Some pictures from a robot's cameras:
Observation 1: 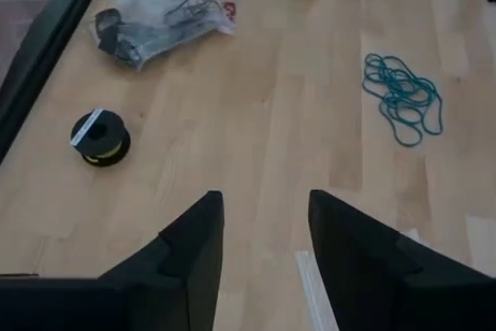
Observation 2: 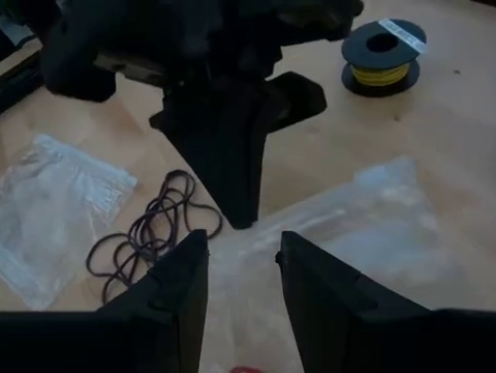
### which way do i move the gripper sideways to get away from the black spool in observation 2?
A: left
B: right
A

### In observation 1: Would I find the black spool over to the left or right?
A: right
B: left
B

